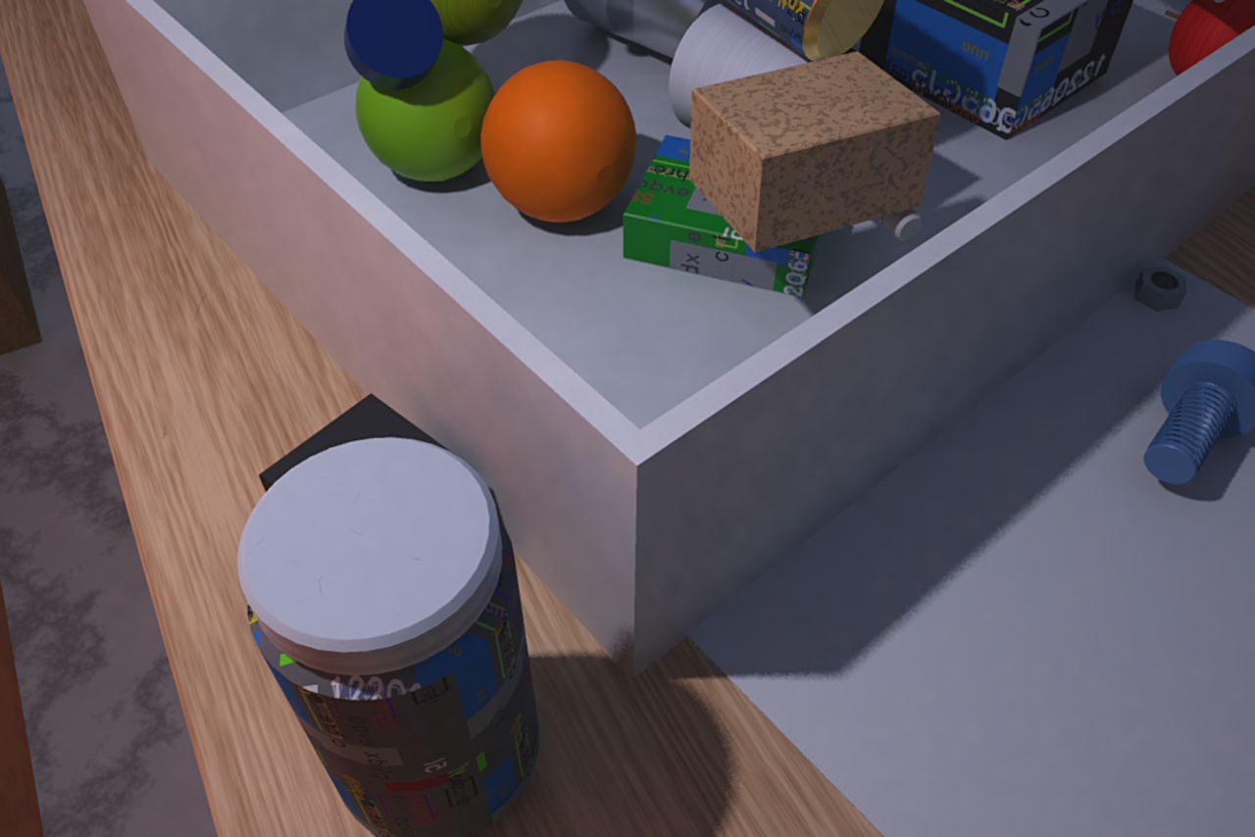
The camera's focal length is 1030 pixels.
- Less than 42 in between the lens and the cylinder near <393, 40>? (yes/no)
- Yes
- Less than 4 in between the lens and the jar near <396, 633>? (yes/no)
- No
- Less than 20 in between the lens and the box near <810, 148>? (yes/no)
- Yes
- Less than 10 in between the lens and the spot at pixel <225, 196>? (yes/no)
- No
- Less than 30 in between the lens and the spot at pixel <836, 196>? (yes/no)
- Yes
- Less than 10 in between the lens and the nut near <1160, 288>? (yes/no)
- No
